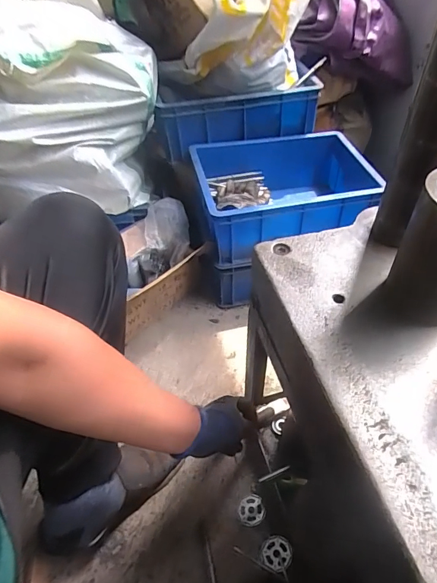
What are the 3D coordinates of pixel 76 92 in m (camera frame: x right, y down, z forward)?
(-0.280, -0.401, 0.909)

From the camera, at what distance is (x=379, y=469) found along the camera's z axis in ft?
1.007

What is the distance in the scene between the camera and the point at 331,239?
1.672 feet

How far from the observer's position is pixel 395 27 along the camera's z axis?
107.7 cm

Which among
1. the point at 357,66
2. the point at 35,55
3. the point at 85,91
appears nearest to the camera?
the point at 35,55

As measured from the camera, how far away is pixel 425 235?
0.375 m

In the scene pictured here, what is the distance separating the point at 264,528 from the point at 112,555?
0.838ft

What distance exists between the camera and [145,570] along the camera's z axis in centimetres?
63.6

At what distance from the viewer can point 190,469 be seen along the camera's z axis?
742 mm

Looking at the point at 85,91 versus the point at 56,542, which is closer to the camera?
the point at 56,542

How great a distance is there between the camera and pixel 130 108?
0.934 meters

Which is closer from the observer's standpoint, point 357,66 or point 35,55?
point 35,55

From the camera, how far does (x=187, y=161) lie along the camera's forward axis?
3.442 feet

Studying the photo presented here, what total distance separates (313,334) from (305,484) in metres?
0.414

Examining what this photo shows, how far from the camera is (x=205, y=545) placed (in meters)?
0.652

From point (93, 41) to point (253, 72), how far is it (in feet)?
1.124

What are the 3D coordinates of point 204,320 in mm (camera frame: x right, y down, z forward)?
(-26, 77, 1002)

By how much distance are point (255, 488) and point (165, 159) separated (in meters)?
0.820

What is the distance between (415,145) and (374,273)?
0.459ft

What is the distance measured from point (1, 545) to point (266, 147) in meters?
0.953

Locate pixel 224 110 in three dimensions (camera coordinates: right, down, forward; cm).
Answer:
(2.4, -42.0, 99.7)

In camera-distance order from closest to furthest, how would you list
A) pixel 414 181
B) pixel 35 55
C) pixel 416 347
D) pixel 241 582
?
1. pixel 416 347
2. pixel 414 181
3. pixel 241 582
4. pixel 35 55

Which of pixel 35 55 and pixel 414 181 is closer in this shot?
pixel 414 181
